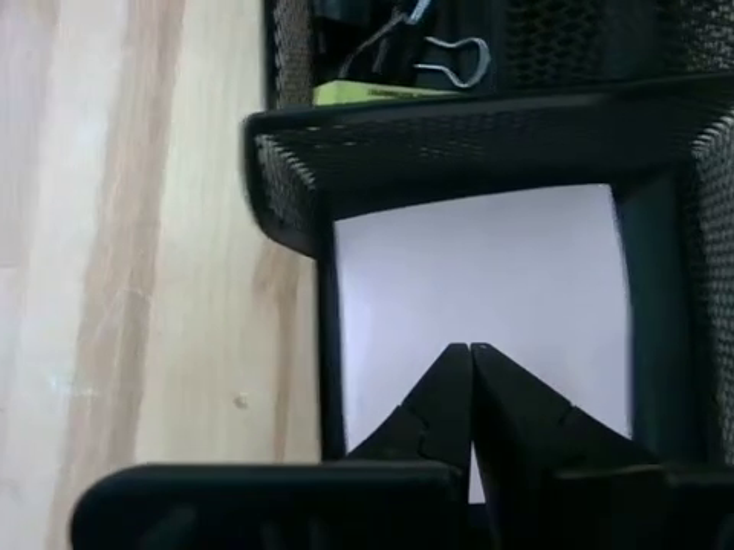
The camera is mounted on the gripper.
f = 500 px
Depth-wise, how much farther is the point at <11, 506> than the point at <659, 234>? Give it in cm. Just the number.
2.6
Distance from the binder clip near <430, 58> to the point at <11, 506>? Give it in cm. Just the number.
17.1
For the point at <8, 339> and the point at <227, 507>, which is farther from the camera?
point at <8, 339>
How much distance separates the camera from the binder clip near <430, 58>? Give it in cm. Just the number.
13.3
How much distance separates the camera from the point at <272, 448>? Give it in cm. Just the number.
13.0
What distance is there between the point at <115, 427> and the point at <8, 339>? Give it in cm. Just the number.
4.0
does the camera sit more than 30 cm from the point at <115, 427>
No
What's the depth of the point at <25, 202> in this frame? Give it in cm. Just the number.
14.8
